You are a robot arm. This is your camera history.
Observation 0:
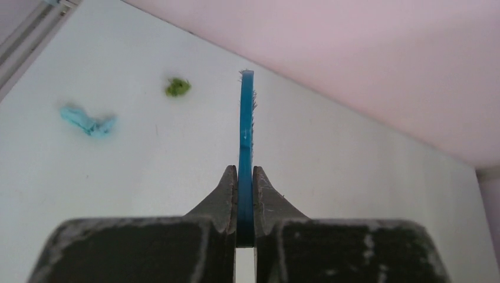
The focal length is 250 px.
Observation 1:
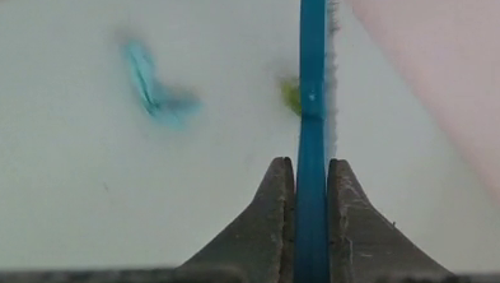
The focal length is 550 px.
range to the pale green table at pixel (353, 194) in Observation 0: 54.7 cm.
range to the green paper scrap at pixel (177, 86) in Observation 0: 46.9 cm.
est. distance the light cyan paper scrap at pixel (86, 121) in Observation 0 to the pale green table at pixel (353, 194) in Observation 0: 52.2 cm.
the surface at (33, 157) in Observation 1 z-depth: 36.9 cm.
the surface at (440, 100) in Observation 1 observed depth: 59.6 cm.
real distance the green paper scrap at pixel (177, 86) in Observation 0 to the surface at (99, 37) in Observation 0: 16.1 cm.
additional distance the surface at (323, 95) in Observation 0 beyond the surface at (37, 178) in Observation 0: 27.6 cm.
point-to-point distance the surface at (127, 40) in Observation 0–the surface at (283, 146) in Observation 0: 36.1 cm.
